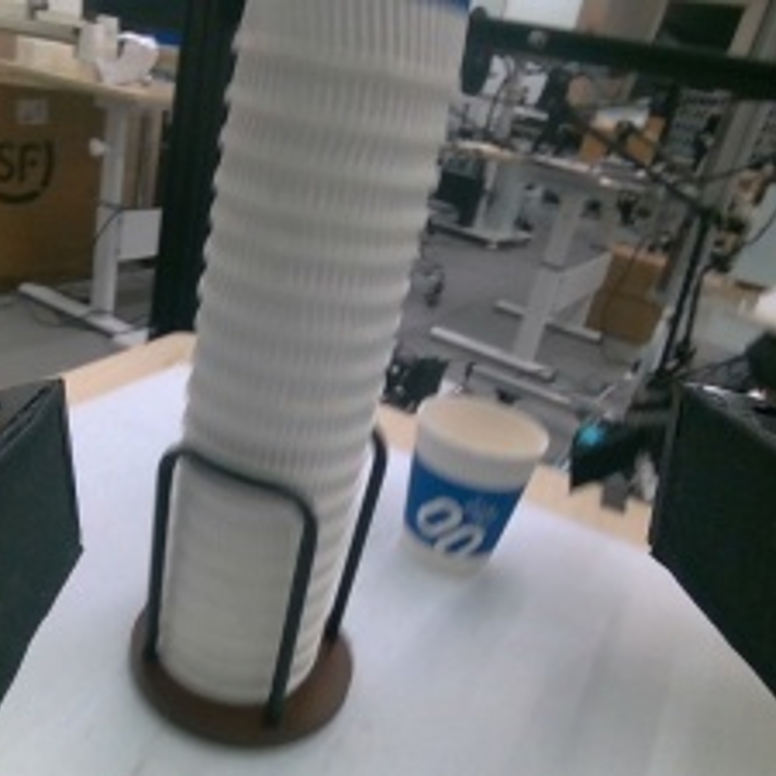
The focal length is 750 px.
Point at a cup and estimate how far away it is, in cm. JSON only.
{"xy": [481, 443], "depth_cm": 43.4}
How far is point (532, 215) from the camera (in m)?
5.058
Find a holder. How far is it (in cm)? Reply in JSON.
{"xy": [253, 725], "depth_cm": 32.0}
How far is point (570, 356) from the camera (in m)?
3.044
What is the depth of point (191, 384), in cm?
29.6
